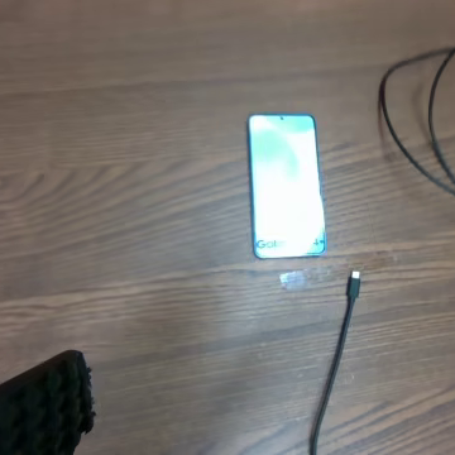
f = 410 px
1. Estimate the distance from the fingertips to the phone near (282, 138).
38.1 centimeters
